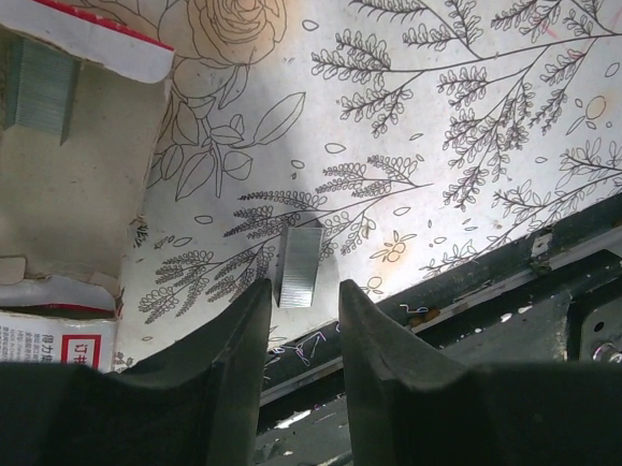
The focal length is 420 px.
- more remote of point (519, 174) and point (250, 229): point (519, 174)
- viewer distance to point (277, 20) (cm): 11.5
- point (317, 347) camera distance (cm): 19.1
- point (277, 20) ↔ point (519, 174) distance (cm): 10.9
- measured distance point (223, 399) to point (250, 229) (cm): 7.3
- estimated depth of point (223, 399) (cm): 7.4
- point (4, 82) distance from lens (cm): 9.9
